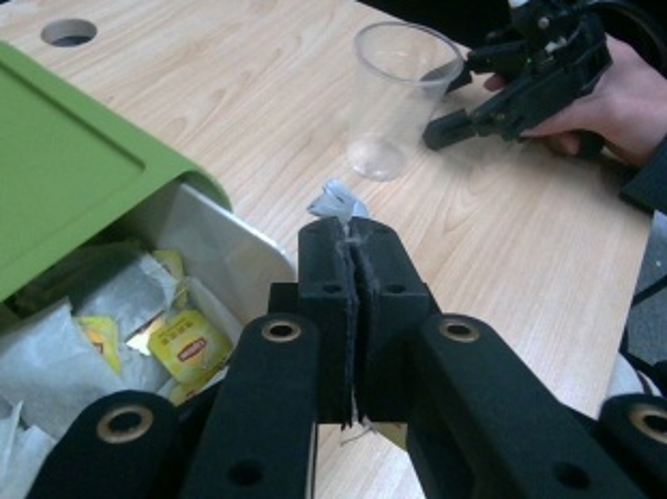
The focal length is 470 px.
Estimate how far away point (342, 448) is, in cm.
23.8
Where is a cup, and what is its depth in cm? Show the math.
Pixel: (408, 58)
Edge pixels: (399, 173), (410, 24)
Apparent span = sqrt((410 - 399)^2 + (173 - 24)^2) = 149 px
True span ≈ 10.3 cm
Distance = focal length * true span / apparent span = 470 * 10.3 / 149 = 32.5 cm
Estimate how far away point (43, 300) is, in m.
0.206
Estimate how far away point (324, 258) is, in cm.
9.5
